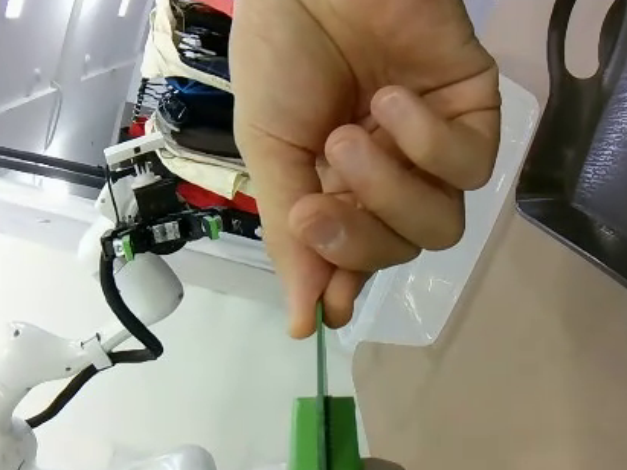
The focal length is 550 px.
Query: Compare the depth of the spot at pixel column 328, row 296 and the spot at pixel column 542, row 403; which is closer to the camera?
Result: the spot at pixel column 328, row 296
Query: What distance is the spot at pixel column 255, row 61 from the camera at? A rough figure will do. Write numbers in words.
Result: one hundred eighty-five millimetres
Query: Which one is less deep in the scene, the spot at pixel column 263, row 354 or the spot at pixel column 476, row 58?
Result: the spot at pixel column 476, row 58
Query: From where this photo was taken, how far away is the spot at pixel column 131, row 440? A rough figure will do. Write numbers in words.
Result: two thousand twenty-three millimetres
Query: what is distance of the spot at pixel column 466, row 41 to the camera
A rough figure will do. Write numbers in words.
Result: one hundred sixty-nine millimetres
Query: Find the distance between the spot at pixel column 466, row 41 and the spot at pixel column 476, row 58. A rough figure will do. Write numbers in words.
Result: seven millimetres
